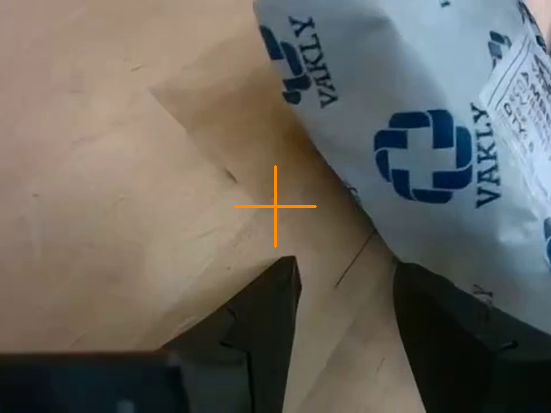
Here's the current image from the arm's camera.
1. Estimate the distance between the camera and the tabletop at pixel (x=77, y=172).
Approx. 89 millimeters
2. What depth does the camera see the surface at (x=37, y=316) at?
Approx. 82 millimeters
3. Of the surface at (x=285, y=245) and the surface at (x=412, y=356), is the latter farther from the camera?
Nope
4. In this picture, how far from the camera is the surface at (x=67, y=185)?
Approx. 88 millimeters
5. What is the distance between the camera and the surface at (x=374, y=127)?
Approx. 87 millimeters
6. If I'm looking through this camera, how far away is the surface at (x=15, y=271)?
Approx. 82 millimeters
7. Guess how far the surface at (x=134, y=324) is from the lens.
Approx. 89 millimeters
